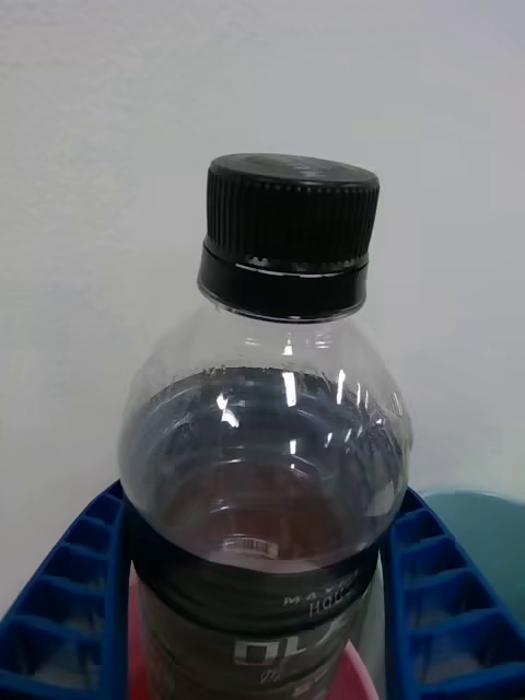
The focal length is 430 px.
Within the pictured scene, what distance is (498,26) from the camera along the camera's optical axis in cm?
20.9

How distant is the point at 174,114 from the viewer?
0.191 m

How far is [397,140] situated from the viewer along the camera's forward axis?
0.217 metres

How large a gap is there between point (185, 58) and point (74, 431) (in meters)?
0.192

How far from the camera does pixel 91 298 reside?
21.2 centimetres

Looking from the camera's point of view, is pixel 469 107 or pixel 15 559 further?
pixel 15 559

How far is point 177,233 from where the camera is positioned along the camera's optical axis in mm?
210

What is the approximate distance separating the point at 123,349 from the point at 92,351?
15 millimetres

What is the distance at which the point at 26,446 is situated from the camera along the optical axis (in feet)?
0.768

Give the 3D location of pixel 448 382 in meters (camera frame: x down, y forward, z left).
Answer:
(0.020, 0.286, -0.126)

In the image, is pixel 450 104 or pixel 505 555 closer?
pixel 450 104

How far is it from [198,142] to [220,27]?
47 millimetres

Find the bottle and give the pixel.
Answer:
(268,458)

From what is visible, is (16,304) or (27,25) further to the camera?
(16,304)

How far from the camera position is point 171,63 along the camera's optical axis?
18.4cm

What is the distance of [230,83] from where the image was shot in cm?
19.1

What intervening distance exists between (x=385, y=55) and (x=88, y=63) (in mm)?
135

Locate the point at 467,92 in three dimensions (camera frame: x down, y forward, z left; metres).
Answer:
(-0.132, 0.217, -0.105)
